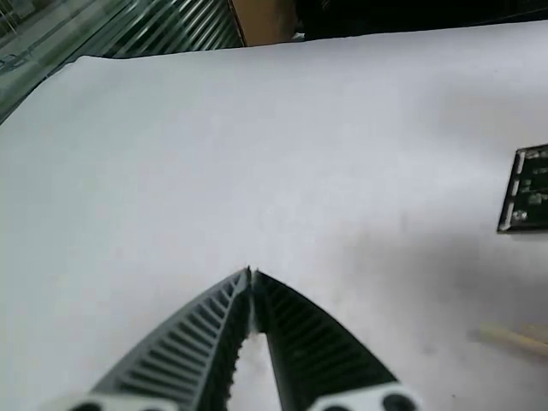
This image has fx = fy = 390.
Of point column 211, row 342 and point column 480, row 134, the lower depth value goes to point column 211, row 342.
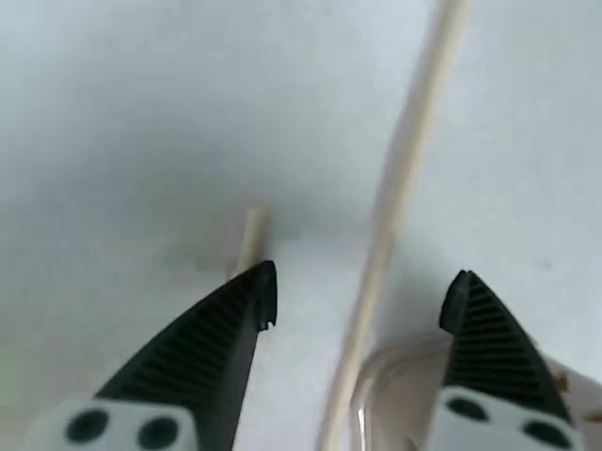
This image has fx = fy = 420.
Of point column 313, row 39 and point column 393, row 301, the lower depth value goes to point column 313, row 39.
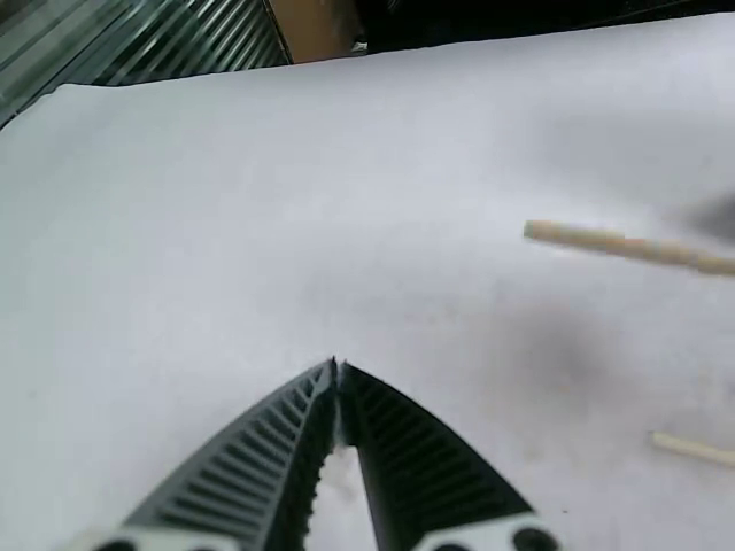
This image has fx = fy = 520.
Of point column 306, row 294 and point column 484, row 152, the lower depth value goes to point column 306, row 294.
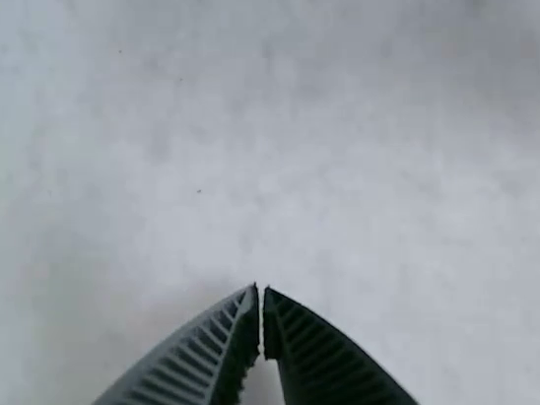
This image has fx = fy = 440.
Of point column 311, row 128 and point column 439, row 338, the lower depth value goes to point column 439, row 338.
